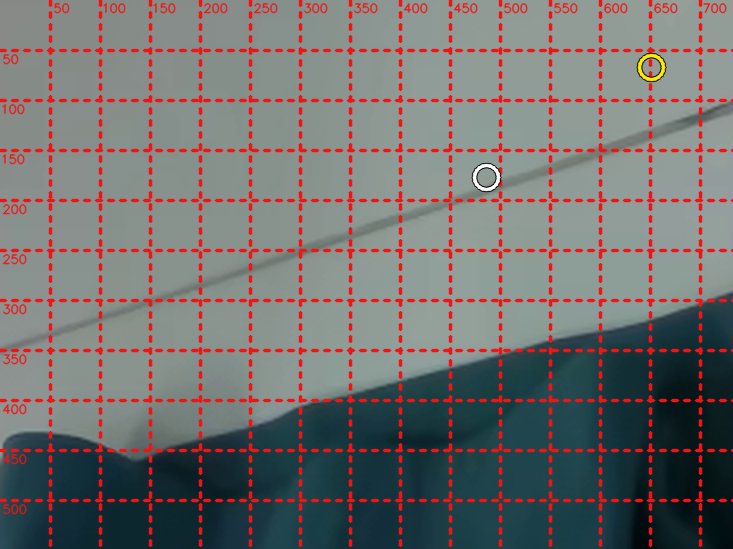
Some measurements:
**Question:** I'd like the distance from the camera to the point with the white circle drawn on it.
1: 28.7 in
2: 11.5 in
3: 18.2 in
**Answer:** 3

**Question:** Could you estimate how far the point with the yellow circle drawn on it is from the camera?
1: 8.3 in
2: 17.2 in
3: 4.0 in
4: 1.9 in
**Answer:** 2

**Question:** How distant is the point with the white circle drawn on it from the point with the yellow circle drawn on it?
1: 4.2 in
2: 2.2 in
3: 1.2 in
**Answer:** 2

